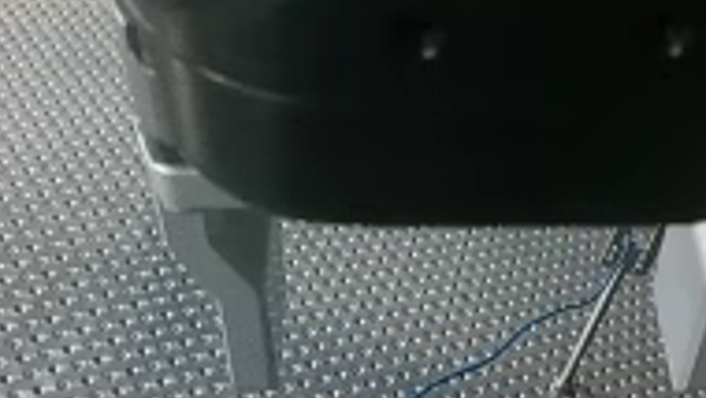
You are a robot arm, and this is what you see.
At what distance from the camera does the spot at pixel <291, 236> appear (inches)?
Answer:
Depth: 33.3 inches.
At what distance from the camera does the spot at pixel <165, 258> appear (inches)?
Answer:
Depth: 30.8 inches.
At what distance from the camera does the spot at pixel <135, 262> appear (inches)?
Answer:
Depth: 30.4 inches.
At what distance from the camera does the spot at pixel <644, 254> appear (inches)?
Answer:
Depth: 28.2 inches.
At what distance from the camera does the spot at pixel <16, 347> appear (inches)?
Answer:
Depth: 26.6 inches.
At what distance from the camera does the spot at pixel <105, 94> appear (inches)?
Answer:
Depth: 37.0 inches.
